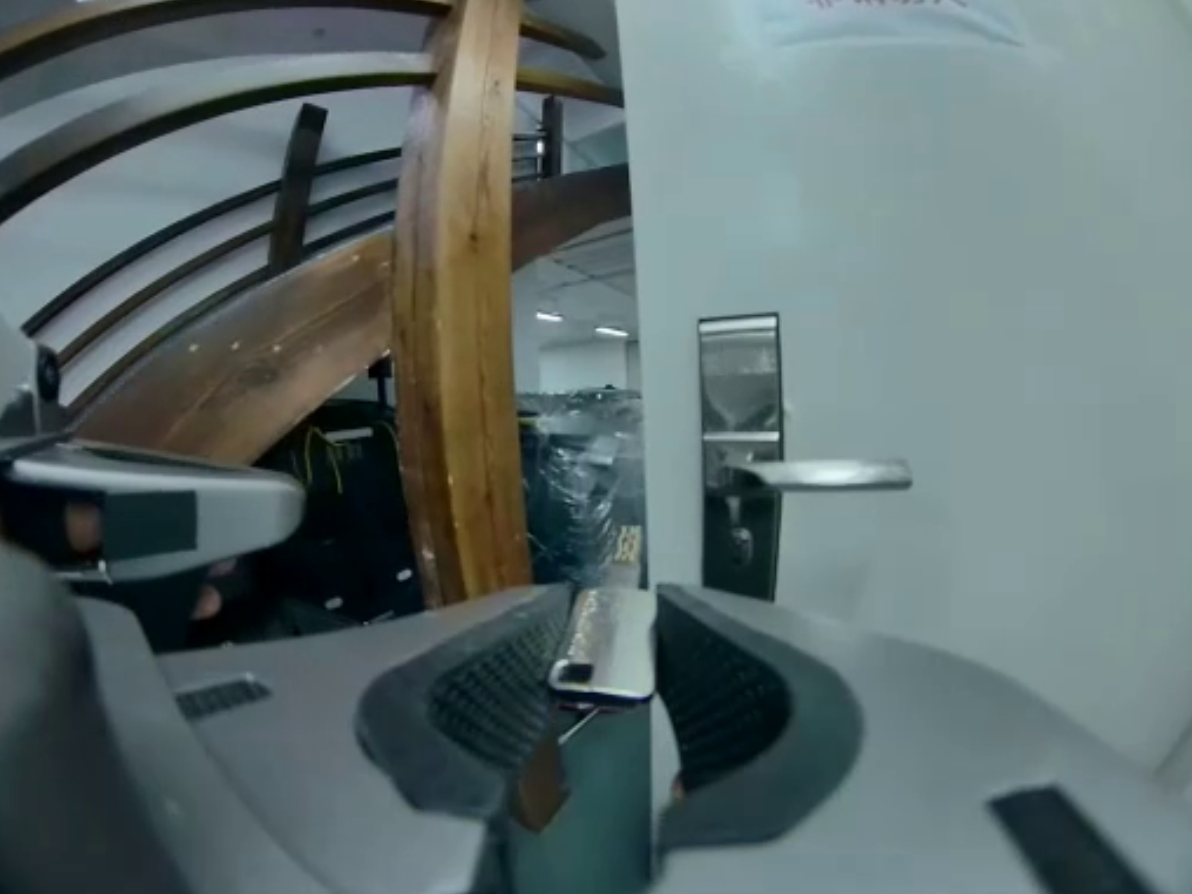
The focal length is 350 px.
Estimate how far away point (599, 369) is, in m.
3.680
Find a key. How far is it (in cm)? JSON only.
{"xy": [608, 646], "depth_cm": 9.3}
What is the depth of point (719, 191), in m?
0.282
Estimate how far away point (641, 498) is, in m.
1.187
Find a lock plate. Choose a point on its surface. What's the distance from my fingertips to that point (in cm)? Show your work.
Where the fingertips would meet: pixel (593, 572), depth ≈ 10.7 cm
Lock plate: pixel (740, 451), depth ≈ 28.8 cm
Ahead = object depth - fingertip depth = 28.8 - 10.7 = 18.1 cm
Right of the fingertips ≈ 11.2 cm
Down from the fingertips ≈ -1.4 cm
Straight-line distance = √(ahead² + right² + down²) = √(18.1² + 11.2² + (-1.4)²) = 21.3 cm
